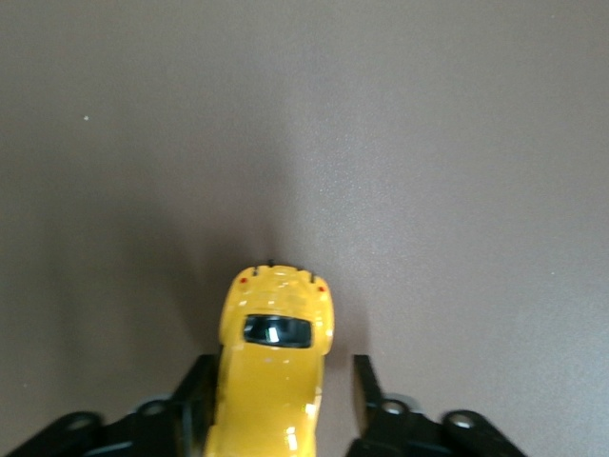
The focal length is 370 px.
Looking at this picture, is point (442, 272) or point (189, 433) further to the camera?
point (442, 272)

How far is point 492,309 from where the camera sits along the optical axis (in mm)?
175

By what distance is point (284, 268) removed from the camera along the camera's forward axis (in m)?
0.151

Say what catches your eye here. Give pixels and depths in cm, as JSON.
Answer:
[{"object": "car", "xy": [276, 352], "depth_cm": 12.9}]

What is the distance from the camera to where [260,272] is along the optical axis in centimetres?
14.8

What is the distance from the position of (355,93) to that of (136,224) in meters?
0.110

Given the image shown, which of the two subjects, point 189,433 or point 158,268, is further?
point 158,268

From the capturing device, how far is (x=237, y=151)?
6.25 inches

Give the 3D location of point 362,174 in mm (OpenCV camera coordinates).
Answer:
(24, -26, 164)

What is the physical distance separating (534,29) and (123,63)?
18.1cm

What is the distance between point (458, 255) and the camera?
0.562ft

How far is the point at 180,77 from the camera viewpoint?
0.506 feet

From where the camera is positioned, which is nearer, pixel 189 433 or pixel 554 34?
pixel 189 433

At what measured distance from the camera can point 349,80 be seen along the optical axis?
0.527ft

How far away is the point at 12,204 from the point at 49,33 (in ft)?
0.234

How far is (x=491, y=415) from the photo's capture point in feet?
0.588

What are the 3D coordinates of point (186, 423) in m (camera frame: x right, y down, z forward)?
(-0.040, 0.063, 0.122)
